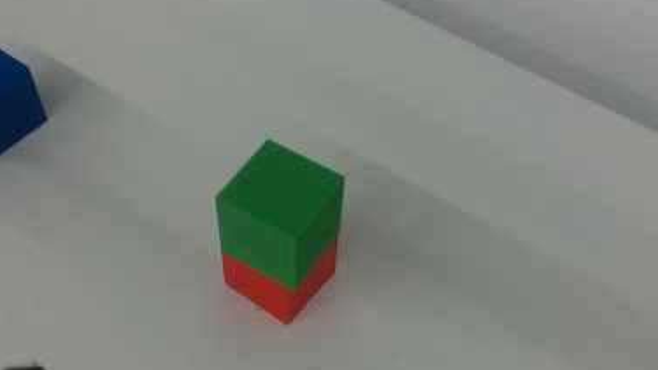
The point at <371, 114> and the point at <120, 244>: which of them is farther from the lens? The point at <371, 114>.
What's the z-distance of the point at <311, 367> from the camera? Approximately 46.1 centimetres.
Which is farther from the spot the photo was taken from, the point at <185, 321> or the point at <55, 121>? The point at <55, 121>.
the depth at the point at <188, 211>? Approximately 52.4 centimetres.
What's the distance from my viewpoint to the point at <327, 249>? Approximately 46.6 centimetres.
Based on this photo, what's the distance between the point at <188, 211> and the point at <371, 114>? Approximately 15.9 centimetres.
